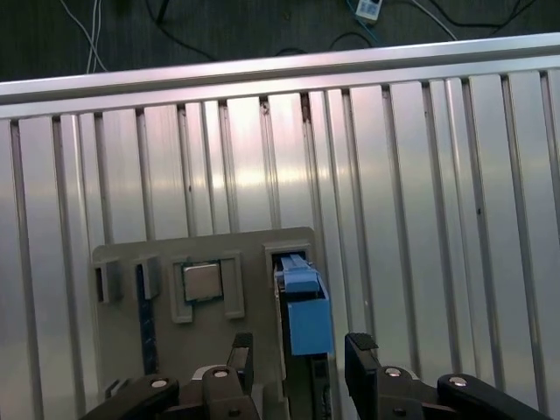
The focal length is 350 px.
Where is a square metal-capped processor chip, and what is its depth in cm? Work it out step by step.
Location: (201, 279)
Edge pixels: (200, 264), (204, 300)
Size in the image = sqrt((204 - 200)^2 + (300 - 264)^2) = 36 px
Actual size: about 3.2 cm
Distance from the camera = focal length * actual size / size in the image = 350 * 3.2 / 36 = 31.1 cm
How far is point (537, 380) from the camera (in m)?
0.33
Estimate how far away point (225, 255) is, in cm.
31.1
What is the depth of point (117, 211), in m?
0.33
